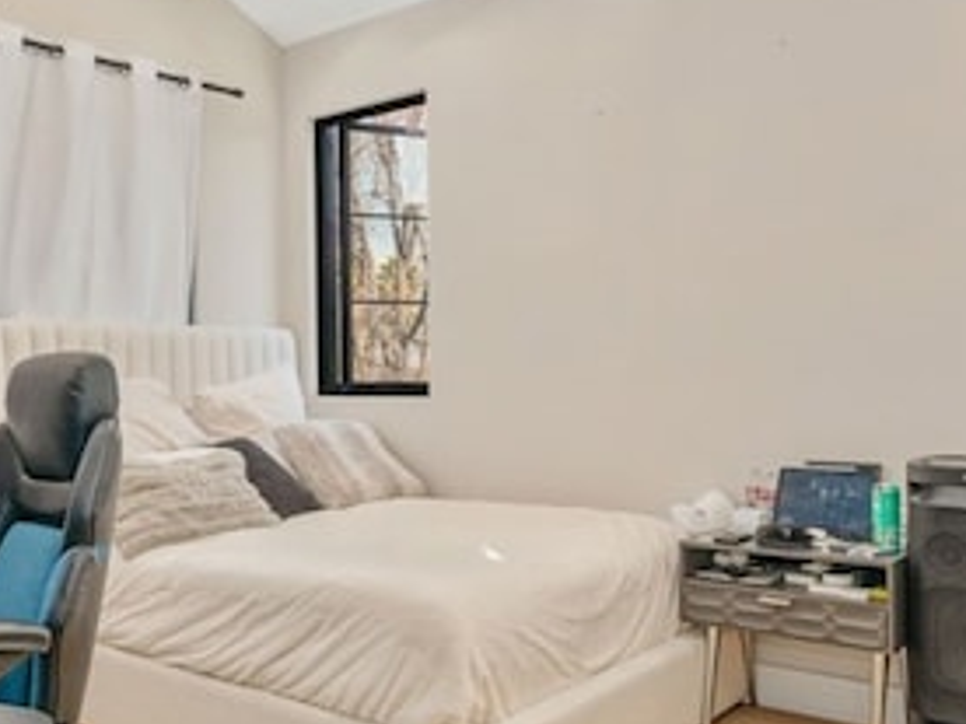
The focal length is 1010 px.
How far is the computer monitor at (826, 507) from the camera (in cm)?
300.6
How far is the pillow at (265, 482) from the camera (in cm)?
356.8
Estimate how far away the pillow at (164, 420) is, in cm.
366.0
